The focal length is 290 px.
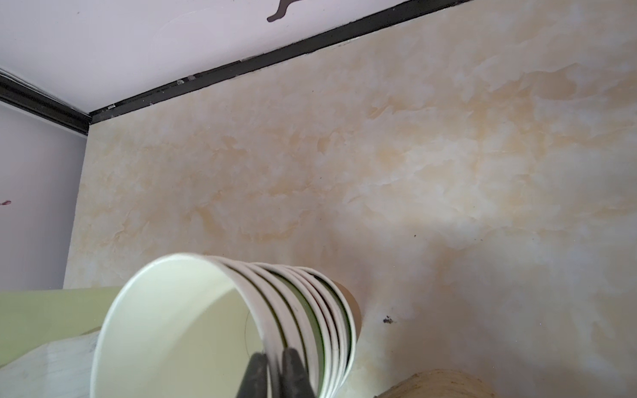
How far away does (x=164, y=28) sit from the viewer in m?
0.37

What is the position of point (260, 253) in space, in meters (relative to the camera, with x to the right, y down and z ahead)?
(-0.070, 0.060, 0.334)

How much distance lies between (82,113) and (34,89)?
0.09 metres

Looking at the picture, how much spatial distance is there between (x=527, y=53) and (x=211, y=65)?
392mm

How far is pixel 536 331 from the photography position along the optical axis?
9.80 inches

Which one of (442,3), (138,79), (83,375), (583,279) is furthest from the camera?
(138,79)

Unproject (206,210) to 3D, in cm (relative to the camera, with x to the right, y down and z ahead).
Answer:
(-15.3, 1.5, 37.2)

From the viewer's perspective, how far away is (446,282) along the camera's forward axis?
10.73 inches

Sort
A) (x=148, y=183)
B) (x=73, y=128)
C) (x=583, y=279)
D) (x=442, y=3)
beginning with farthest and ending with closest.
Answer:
1. (x=73, y=128)
2. (x=148, y=183)
3. (x=442, y=3)
4. (x=583, y=279)

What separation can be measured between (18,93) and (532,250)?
743 mm

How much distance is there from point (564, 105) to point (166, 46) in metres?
0.46

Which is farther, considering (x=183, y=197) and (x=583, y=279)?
(x=183, y=197)

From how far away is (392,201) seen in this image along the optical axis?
0.988 ft

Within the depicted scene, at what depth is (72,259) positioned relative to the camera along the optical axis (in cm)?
44.3

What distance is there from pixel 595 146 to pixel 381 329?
0.22 m

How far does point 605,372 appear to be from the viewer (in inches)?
9.21

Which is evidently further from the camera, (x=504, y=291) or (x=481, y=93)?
(x=481, y=93)

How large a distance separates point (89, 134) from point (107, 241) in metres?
0.22

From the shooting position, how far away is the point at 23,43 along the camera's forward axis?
36.4 cm

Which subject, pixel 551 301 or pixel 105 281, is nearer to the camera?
pixel 551 301

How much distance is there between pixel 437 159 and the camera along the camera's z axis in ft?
0.97

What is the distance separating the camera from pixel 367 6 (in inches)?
14.19

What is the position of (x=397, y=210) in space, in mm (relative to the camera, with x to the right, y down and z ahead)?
(74, 10, 297)
